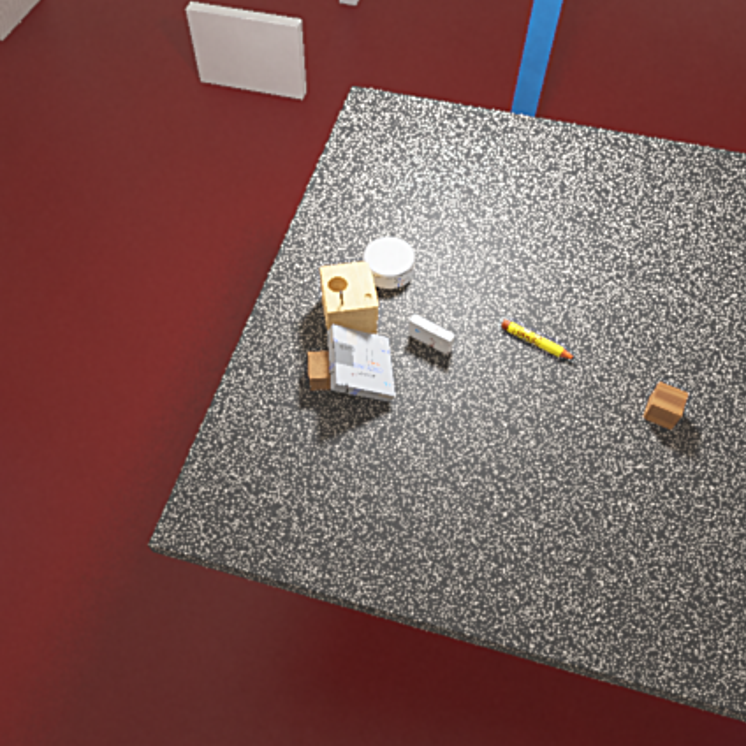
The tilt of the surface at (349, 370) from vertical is 62 deg.
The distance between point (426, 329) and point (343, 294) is 13.3 centimetres.
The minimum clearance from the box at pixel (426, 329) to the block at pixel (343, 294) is 4.8 centimetres.
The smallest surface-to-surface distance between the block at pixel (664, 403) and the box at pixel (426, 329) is 28.7 centimetres.
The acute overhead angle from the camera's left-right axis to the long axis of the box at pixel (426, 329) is 32 deg.
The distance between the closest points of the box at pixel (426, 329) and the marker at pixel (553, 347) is 8.5 centimetres.
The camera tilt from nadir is 32 deg.
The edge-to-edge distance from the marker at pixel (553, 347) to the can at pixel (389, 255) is 16.4 centimetres.
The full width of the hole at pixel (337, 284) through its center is 3.1 centimetres.
